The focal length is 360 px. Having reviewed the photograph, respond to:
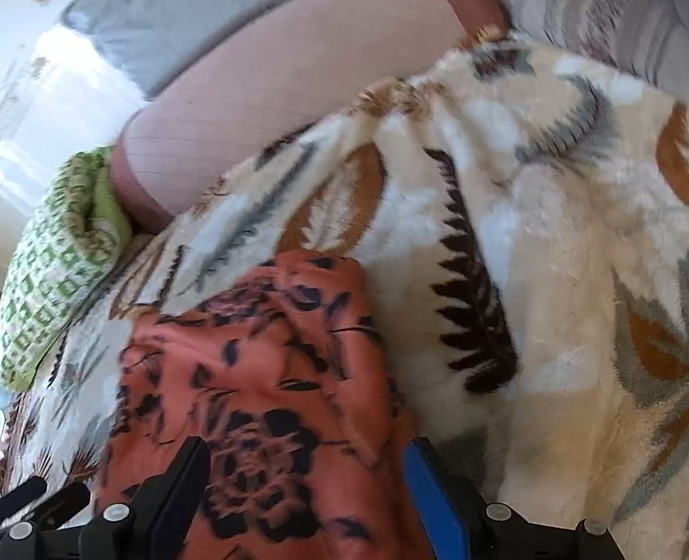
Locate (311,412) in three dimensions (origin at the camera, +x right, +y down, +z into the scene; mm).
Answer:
(-14, 59, 151)

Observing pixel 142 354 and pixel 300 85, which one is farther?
pixel 300 85

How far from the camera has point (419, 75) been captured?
47.4 centimetres

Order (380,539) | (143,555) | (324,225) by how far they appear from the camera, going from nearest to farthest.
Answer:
1. (143,555)
2. (380,539)
3. (324,225)

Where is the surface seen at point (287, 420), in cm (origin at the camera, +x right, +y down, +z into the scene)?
(-2.5, 6.3, 15.0)

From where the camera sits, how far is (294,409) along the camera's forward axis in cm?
15.3

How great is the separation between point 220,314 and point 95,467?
0.882 feet

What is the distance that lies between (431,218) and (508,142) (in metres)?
0.094

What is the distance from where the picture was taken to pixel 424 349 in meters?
0.200

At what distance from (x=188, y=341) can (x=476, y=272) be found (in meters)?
0.199

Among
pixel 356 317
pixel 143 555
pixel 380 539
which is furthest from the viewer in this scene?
pixel 356 317

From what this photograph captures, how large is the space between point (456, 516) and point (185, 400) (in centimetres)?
18.9

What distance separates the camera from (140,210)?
619 mm

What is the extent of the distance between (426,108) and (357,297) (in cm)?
27.5

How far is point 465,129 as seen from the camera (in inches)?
11.17

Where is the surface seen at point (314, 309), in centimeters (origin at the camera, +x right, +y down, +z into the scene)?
(-1.6, 1.6, 19.1)

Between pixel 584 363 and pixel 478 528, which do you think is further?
pixel 584 363

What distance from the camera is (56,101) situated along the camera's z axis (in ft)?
2.094

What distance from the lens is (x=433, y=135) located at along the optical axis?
32.4 cm

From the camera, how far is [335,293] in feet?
0.627

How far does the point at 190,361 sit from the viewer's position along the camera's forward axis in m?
0.232

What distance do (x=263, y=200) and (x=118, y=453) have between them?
324 millimetres
